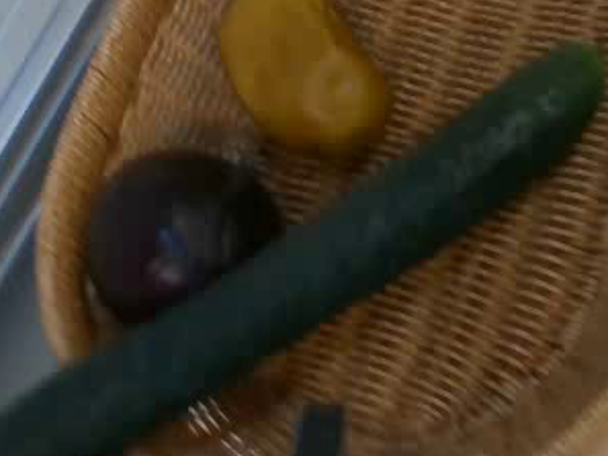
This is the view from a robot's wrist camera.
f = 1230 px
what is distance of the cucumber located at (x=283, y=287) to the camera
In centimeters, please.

44.6 cm.

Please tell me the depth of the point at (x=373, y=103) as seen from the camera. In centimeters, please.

51.0 cm.

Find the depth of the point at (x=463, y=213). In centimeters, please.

46.1 cm.

